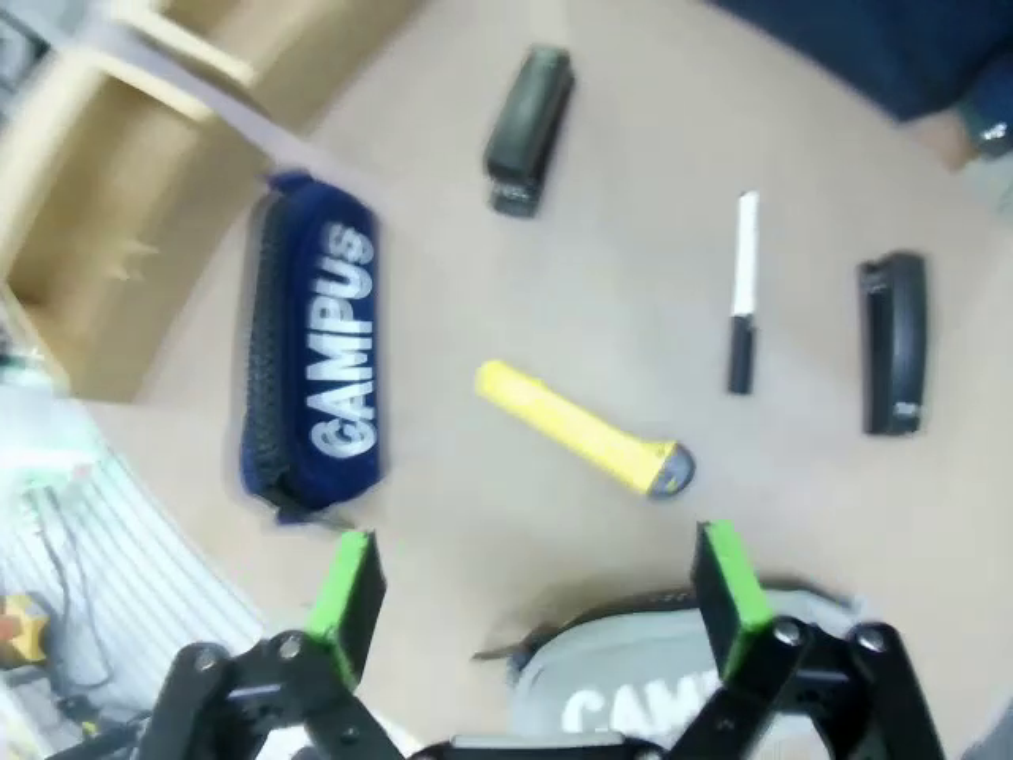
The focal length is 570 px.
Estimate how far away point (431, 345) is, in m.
0.38
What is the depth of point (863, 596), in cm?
31.1
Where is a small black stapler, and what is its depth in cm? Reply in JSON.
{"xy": [527, 124], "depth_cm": 32.8}
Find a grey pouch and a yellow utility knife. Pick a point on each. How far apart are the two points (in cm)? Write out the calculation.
Grey pouch: at (682, 689), depth ≈ 27.4 cm
Yellow utility knife: at (578, 429), depth ≈ 35.2 cm
Difference across the image ≈ 14.9 cm
Depth difference = 35.2 - 27.4 = 7.8 cm
Distance = √(difference across the image² + depth difference²) = √(14.9² + 7.8²) = 16.8 cm
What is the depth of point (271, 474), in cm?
30.2
